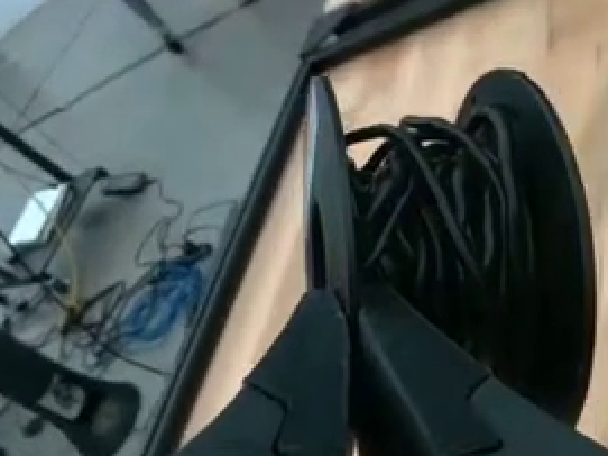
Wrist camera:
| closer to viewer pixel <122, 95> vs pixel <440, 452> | Pixel <440, 452> |
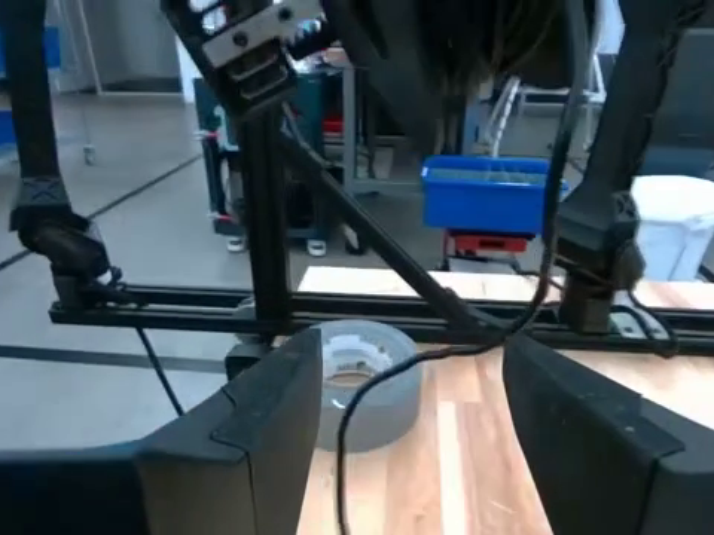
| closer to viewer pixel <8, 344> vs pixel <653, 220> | Pixel <653, 220> |
